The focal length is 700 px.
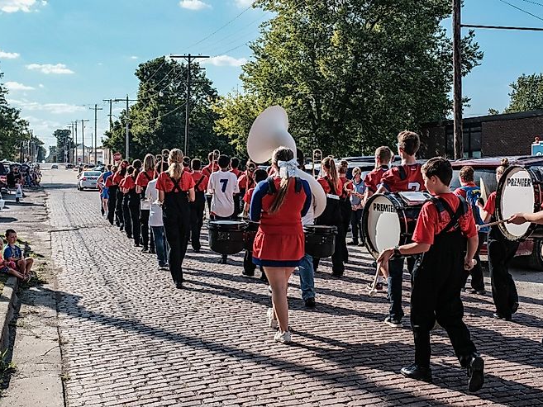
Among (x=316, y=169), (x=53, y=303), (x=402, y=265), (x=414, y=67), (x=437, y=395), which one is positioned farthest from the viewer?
(x=414, y=67)

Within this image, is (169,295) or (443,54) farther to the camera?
(443,54)

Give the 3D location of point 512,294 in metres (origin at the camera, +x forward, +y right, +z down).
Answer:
(8.01, 2.77, 1.05)

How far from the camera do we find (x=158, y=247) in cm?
1179

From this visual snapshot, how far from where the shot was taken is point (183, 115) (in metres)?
71.7

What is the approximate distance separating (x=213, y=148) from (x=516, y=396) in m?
64.3

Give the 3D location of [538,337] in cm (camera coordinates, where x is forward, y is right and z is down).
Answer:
(727, 280, 140)

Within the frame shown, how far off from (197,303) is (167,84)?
7334 centimetres

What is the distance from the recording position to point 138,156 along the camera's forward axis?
238 ft

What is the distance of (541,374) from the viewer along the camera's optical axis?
595cm

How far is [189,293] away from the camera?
9645mm

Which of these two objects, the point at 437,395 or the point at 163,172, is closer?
the point at 437,395

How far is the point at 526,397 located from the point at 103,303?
215 inches

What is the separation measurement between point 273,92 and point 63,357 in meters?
33.5

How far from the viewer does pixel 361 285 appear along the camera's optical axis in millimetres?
10417

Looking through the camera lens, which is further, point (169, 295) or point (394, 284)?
point (169, 295)

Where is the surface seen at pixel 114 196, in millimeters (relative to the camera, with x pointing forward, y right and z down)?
(20016, -4518, -190)

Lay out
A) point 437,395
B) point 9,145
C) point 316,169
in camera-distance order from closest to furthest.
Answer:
point 437,395
point 316,169
point 9,145

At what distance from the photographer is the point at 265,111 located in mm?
8696

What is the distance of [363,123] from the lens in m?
36.8

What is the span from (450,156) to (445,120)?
7.29ft

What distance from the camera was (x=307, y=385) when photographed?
18.7 ft

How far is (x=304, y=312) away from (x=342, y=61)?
28928 millimetres
